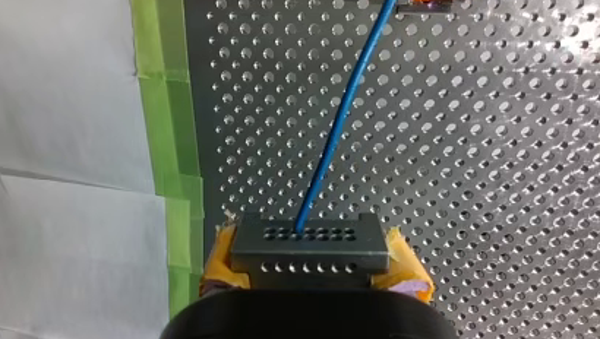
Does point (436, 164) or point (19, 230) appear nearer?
point (436, 164)

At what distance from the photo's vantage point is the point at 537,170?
1.235 ft

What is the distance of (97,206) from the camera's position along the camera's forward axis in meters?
0.47

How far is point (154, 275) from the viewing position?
1.612 ft

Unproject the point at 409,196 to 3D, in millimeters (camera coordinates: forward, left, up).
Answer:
(404, -100, -25)

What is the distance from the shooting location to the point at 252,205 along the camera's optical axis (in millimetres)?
437

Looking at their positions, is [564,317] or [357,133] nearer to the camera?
[357,133]

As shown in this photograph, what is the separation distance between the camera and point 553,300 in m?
0.41

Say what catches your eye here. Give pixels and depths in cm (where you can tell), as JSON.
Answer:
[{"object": "perforated tabletop", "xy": [502, 174], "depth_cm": 38.3}, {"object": "blue cable", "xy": [343, 117]}, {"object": "connector", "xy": [306, 240]}]

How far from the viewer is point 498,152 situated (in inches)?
14.93

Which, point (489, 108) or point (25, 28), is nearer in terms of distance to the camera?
point (489, 108)

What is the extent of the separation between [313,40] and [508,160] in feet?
0.64

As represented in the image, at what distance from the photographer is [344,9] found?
363mm

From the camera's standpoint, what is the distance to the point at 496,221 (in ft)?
1.30

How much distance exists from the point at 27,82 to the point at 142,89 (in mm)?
125

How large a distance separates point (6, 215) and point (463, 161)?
1.629ft

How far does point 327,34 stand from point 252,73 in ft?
0.24

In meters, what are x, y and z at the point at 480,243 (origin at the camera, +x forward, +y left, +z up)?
(0.407, -0.168, -0.069)
